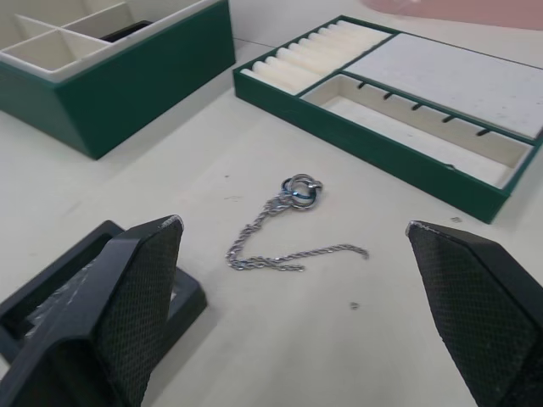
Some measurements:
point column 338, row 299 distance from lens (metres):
0.16
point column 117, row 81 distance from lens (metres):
0.22
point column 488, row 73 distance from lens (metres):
0.25
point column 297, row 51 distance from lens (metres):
0.29
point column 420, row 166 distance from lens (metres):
0.20
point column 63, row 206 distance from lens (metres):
0.21
